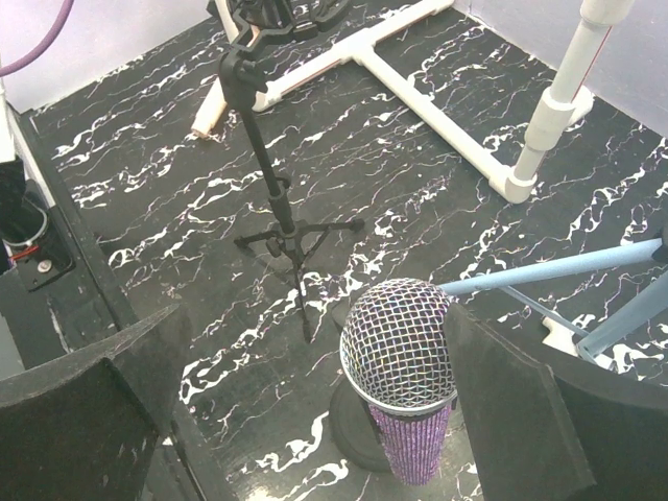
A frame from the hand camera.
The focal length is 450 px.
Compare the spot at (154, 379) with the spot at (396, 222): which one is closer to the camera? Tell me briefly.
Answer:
That would be the spot at (154, 379).
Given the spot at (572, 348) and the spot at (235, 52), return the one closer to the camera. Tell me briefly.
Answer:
The spot at (235, 52) is nearer the lens.
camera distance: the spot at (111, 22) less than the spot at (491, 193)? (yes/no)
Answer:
no
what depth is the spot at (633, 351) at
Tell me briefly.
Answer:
0.490 meters.
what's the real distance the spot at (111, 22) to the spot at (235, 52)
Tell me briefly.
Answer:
approx 0.665 meters
